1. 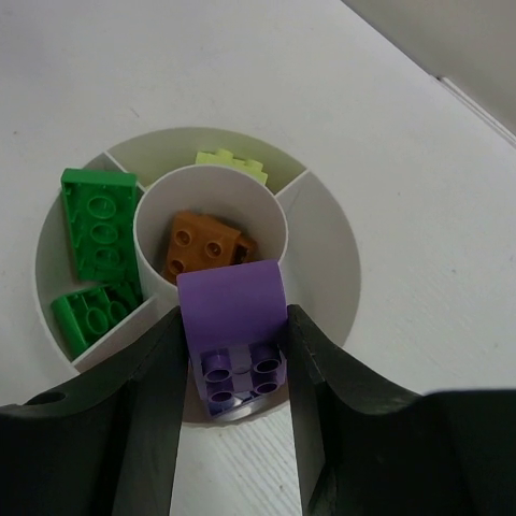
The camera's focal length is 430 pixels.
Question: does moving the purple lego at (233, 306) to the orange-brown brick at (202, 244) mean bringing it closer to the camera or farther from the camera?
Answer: Farther

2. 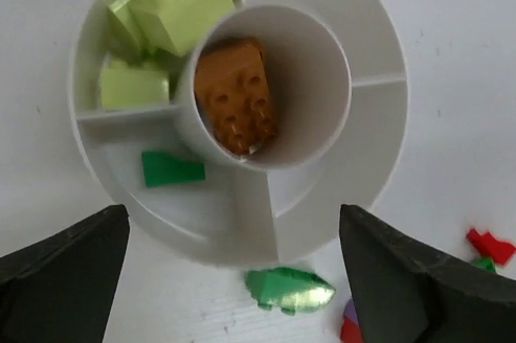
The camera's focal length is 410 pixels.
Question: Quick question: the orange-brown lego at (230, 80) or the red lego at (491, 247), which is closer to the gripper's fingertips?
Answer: The orange-brown lego

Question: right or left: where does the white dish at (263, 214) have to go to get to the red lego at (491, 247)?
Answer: Right

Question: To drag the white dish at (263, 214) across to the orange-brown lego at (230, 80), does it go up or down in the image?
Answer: Up

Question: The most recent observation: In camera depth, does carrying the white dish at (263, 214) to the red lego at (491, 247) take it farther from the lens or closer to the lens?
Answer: Farther

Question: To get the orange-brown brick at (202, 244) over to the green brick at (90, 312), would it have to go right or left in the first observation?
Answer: Left

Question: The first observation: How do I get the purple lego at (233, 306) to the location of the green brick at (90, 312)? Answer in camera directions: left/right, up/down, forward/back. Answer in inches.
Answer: Left by 3 in, down by 0 in and forward by 3 in

